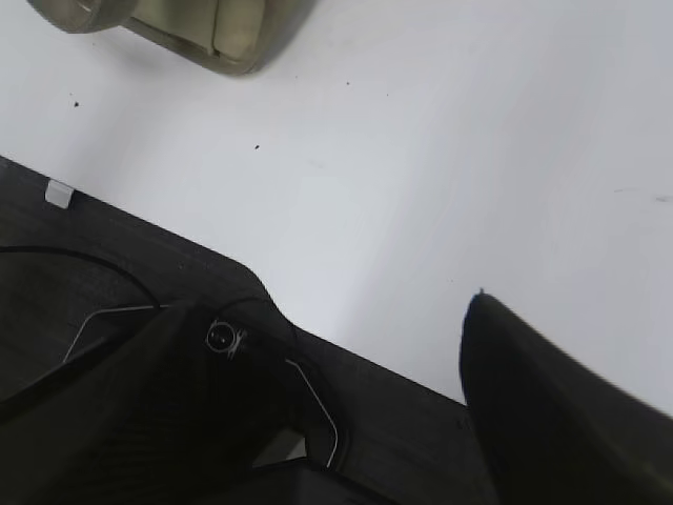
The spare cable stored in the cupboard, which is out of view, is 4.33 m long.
[request] Quick one: depth of the point at (x=287, y=290)?
[reply] 36.7 centimeters
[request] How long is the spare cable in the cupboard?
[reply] 4.33 m
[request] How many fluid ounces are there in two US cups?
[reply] There are 16 US fluid ounces in two US cups.
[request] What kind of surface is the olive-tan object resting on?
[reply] It is resting on a smooth white tabletop.
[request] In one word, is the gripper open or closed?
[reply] Open
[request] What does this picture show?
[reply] It shows a mostly bare white tabletop with part of an olive-tan object at the top edge, two dark blurry gripper fingers in the foreground, and a dark floor with cables below.
